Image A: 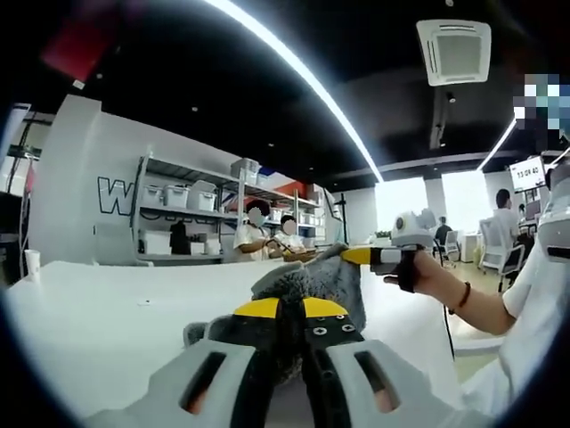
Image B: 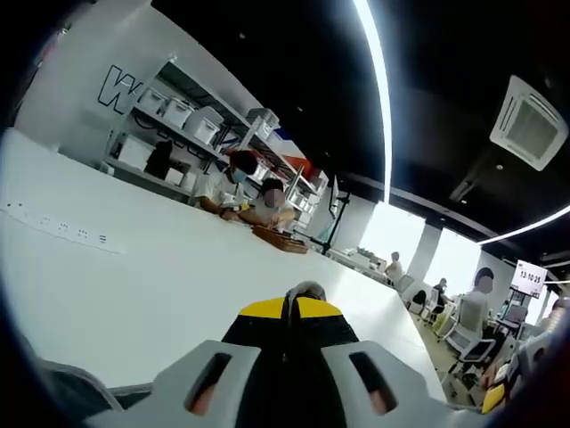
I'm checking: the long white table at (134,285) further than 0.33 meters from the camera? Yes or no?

No

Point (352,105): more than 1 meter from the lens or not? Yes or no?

Yes

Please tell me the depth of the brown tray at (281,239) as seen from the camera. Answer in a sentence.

Its depth is about 1.03 meters.

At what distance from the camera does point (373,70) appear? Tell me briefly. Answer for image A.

Roughly 1.73 meters from the viewpoint.

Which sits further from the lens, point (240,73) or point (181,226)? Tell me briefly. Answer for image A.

Farther: point (181,226)

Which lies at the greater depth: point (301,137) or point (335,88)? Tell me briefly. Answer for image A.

Probably point (301,137).

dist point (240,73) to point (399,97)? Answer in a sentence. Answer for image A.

My estimate is 2.33 meters.

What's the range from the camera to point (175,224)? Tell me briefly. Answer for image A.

2.27 meters or so.

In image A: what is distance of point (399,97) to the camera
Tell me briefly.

About 2.12 meters from the camera.

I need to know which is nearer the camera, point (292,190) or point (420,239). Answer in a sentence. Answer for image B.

Point (292,190) sits closer.

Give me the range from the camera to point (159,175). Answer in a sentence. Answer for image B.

Its depth is about 1.79 meters.

